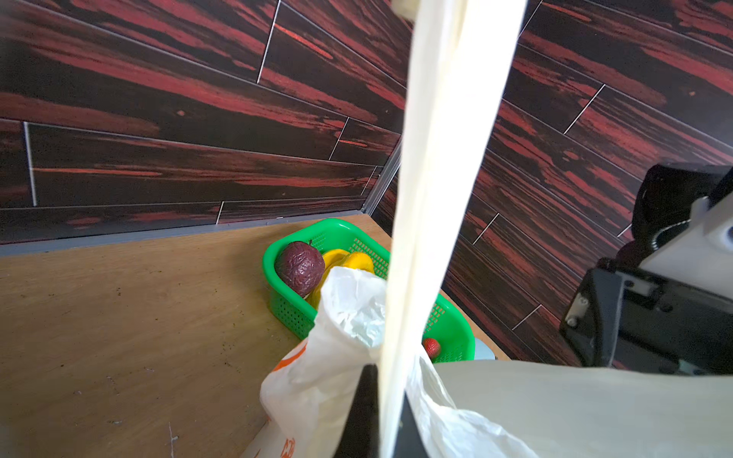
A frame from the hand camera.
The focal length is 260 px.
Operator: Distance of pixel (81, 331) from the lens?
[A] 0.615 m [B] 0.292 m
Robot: B
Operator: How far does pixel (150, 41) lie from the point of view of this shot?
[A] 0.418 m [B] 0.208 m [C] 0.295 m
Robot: C
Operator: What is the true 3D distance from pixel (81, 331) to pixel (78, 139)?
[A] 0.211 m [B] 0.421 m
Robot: A
